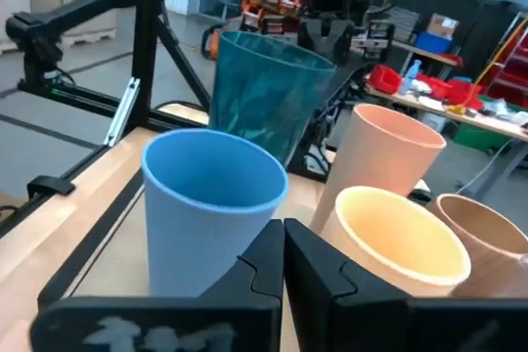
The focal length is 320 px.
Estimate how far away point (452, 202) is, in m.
0.324
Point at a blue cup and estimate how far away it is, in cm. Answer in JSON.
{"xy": [215, 180], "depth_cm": 21.0}
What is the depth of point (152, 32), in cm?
60.5
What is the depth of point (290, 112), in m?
0.220
